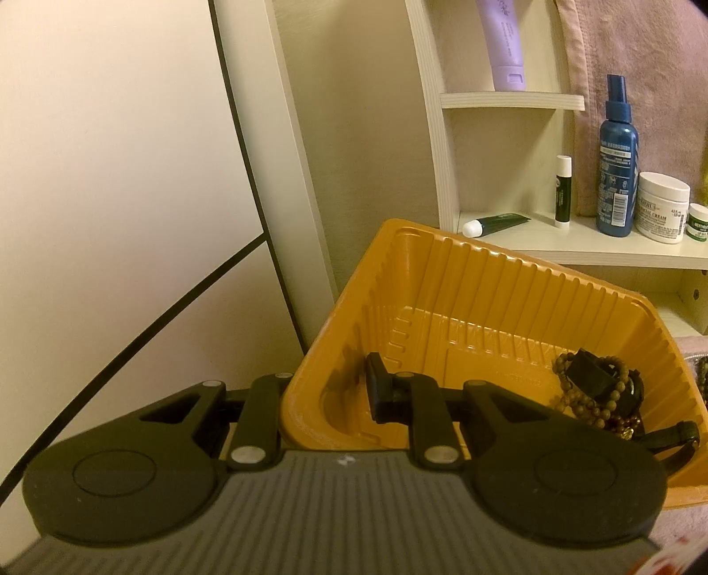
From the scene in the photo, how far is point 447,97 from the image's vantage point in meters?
0.221

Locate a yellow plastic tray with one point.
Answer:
[486,252]

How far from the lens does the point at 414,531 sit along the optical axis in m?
0.035

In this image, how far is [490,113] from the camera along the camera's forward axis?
12.25 inches

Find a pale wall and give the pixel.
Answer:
(110, 176)

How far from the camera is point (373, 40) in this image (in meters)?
0.357

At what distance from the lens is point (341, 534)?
0.117 feet

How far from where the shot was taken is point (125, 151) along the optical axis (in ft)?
0.961

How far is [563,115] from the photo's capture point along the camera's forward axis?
0.868 feet
